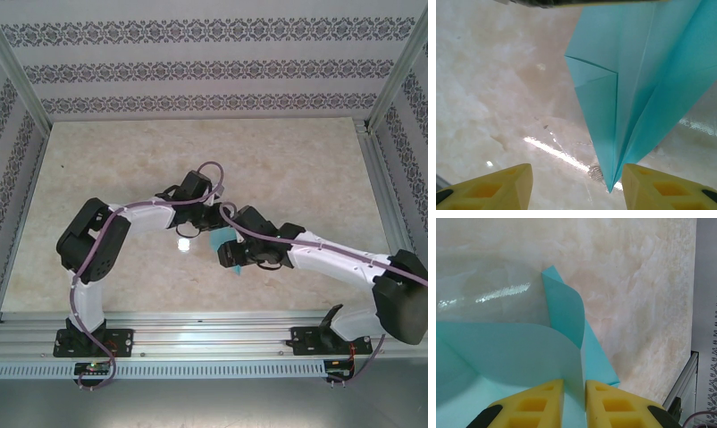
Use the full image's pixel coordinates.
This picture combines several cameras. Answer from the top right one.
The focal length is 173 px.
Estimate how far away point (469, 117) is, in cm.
19.8
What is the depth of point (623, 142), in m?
0.145
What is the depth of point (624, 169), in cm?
8.9
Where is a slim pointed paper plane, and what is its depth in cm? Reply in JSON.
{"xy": [633, 78], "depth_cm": 14.2}
